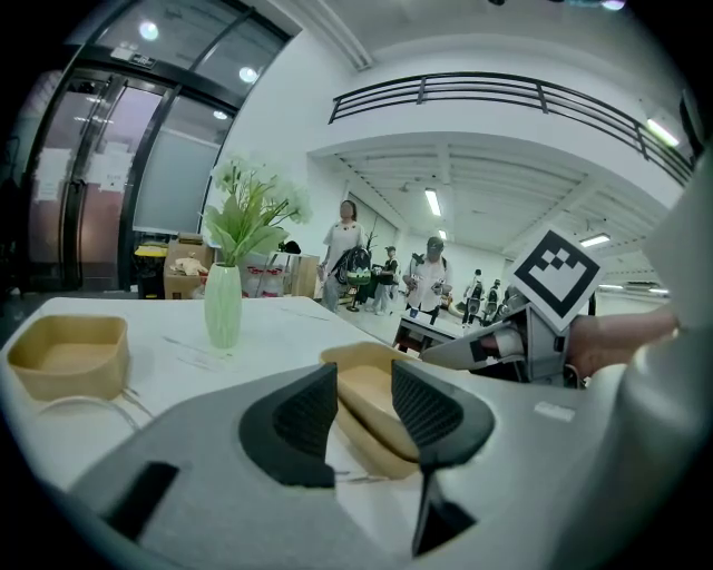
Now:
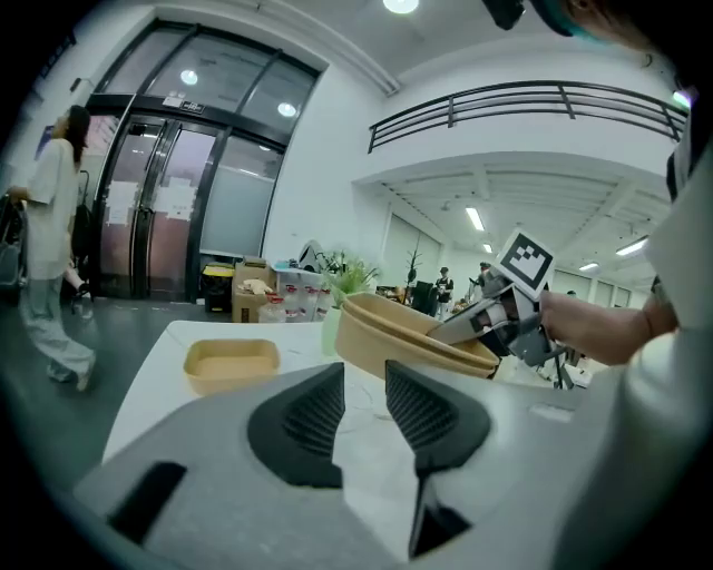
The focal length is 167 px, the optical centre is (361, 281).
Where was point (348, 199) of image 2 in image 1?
[302, 172]
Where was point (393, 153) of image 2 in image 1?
[356, 125]
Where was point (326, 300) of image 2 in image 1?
[272, 281]
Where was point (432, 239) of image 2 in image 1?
[389, 223]
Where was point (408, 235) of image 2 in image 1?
[364, 217]
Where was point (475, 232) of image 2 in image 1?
[431, 217]
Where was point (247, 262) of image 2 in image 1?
[182, 238]
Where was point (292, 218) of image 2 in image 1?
hidden
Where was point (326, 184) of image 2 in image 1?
[279, 153]
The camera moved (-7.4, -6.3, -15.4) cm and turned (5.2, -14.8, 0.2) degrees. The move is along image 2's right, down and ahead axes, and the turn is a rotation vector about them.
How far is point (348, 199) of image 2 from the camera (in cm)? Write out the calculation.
In image 1: (302, 172)
Lens distortion: too large to triangulate
Estimated depth ≈ 279.3 cm
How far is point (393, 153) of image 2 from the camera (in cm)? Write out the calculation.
In image 1: (356, 125)
Lens distortion: too large to triangulate
Estimated depth ≈ 211.1 cm
